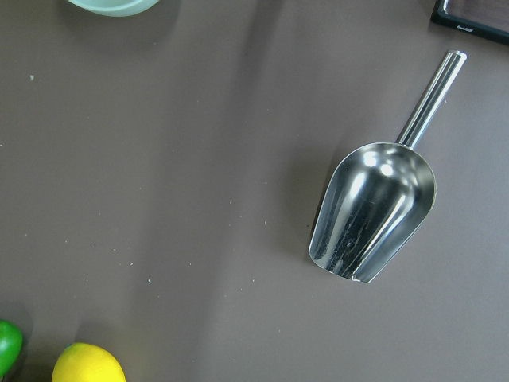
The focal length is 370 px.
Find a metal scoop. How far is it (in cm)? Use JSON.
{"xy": [378, 198], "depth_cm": 36.0}
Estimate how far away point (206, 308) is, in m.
0.399
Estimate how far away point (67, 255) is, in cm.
40.5
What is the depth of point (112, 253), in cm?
40.2
